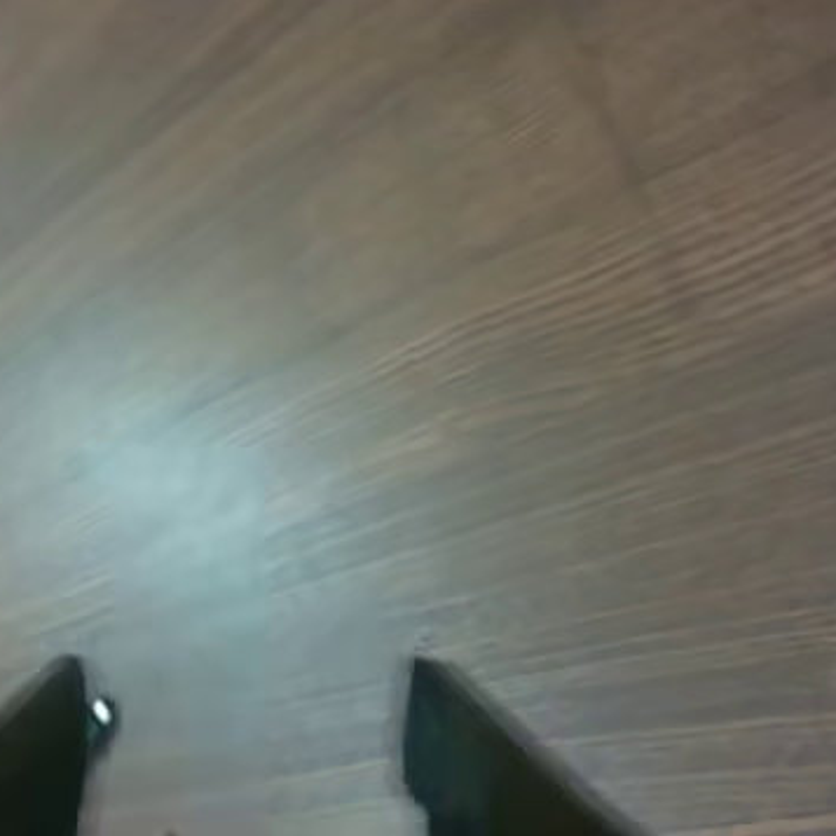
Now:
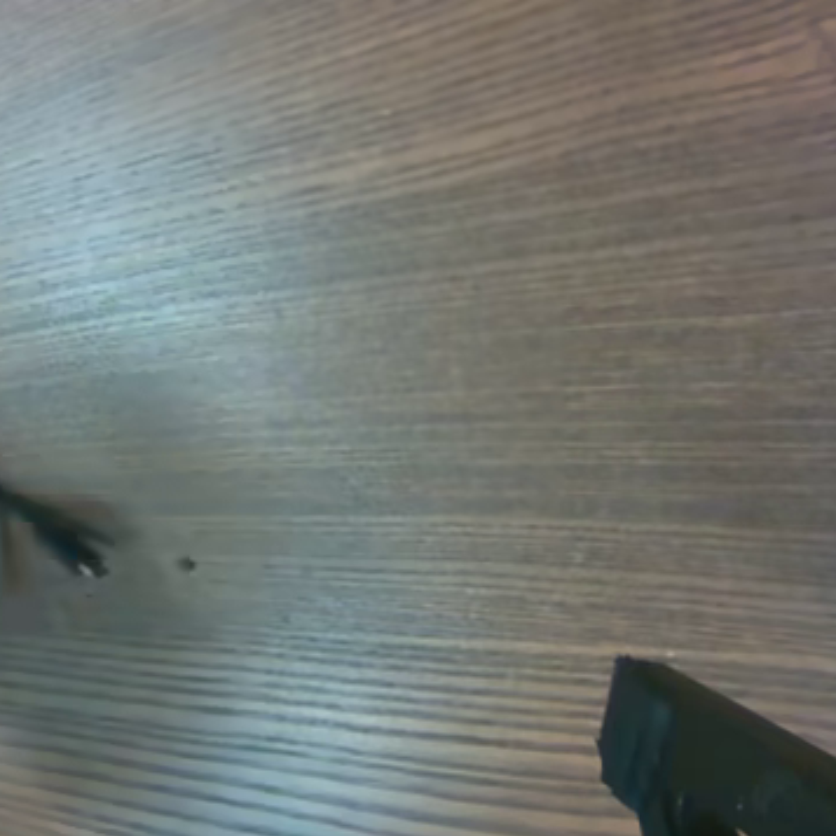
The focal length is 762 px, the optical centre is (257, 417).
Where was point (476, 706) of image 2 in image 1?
out of view
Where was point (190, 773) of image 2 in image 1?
out of view
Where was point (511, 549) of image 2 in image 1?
[379, 788]
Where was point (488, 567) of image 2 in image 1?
[369, 806]
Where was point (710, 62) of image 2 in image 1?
[386, 441]
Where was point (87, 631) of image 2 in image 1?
out of view
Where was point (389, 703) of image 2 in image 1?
out of view
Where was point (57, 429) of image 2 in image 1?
hidden
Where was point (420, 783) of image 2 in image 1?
out of view
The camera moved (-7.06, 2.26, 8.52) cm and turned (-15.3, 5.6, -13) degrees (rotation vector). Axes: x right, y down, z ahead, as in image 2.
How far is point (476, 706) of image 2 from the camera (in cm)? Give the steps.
Same point in image 1: out of view, so can't triangulate
Estimated depth ≈ 20.5 cm
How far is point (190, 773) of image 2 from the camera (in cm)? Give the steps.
Same point in image 1: out of view, so can't triangulate
Estimated depth ≈ 25.9 cm
